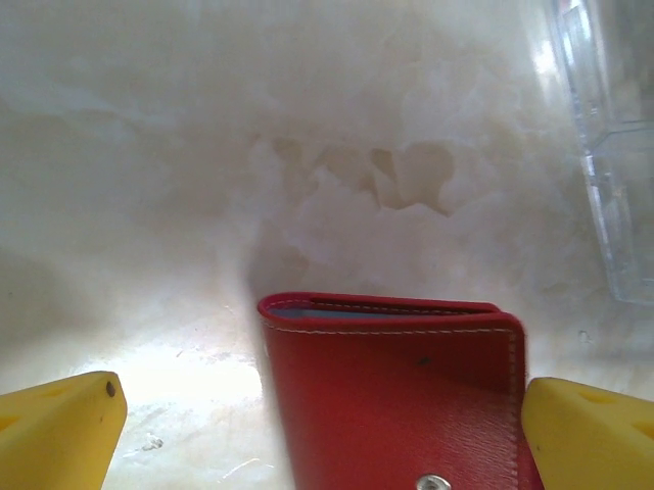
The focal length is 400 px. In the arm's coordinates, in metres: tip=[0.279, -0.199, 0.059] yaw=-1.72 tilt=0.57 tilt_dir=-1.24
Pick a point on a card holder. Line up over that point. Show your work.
Card holder: at (399, 398)
Where the gripper would land: (298, 370)
Gap right in the picture ≈ 0.019 m
Gap up in the picture ≈ -0.003 m
Picture right, in the arm's axes = (cos(yaw), sin(yaw)) = (cos(-1.72), sin(-1.72)) = (-0.149, -0.989)
Picture up, in the arm's axes = (-sin(yaw), cos(yaw)) = (0.989, -0.149)
Move = gap right × picture right + gap up × picture up = 0.019 × (-0.149, -0.989) + (-0.003) × (0.989, -0.149) = (-0.006, -0.018) m
New position = tip + move = (0.279, -0.199) + (-0.006, -0.018) = (0.273, -0.217) m
Distance to move = √((-0.006)² + (-0.018)²) = 0.019 m
Lined up already (within 0.02 m)? 0.019 < 0.02, so yes
